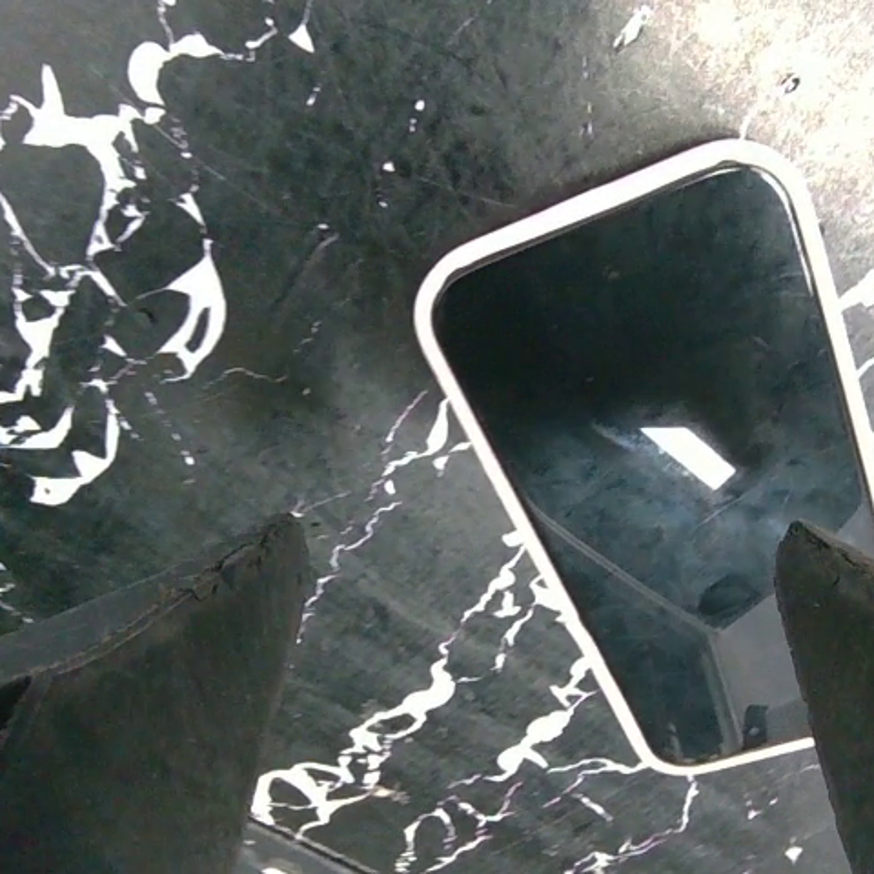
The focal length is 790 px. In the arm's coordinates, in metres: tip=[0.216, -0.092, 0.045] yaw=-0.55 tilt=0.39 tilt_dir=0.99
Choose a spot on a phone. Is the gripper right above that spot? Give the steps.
Phone: pixel (630, 323)
Where the gripper would land: (538, 487)
Error right in the picture ≈ 0.018 m
Error up in the picture ≈ 0.036 m
Picture right, in the arm's axes = (cos(yaw), sin(yaw)) = (cos(-0.55), sin(-0.55)) = (0.853, -0.523)
Picture up, in the arm's axes = (-sin(yaw), cos(yaw)) = (0.523, 0.853)
Move = error right × picture right + error up × picture up = 0.018 × (0.853, -0.523) + 0.036 × (0.523, 0.853) = (0.034, 0.021) m
New position = tip + move = (0.216, -0.092) + (0.034, 0.021) = (0.250, -0.071) m
Distance to move = √(0.034² + 0.021²) = 0.040 m
Lined up (within 0.02 m)? 0.040 ≥ 0.02, so no
